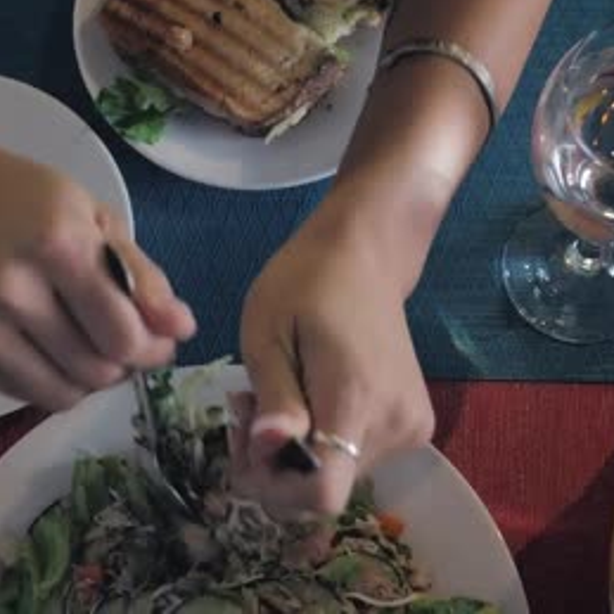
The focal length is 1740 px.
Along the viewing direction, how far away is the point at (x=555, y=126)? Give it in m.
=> Roughly 0.928 metres
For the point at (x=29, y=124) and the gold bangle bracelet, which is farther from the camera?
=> The point at (x=29, y=124)
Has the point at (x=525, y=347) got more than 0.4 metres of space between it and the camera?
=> Yes
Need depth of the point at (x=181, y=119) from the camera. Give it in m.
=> Roughly 0.996 metres
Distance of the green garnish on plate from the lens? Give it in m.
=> Roughly 0.987 metres
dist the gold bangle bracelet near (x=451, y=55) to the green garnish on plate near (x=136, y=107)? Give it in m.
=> Roughly 0.207 metres
